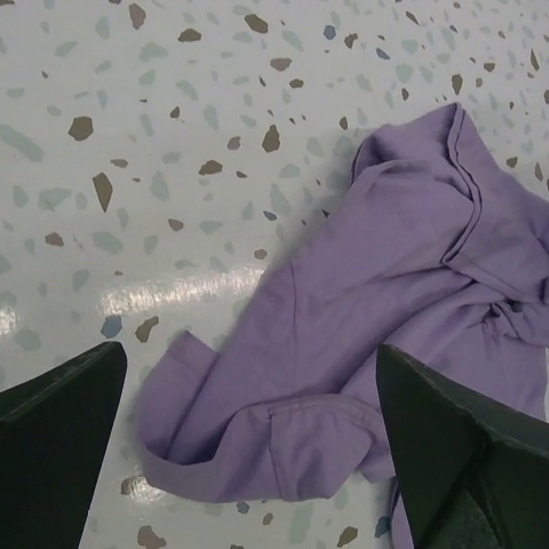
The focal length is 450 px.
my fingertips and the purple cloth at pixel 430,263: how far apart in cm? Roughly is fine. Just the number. 26
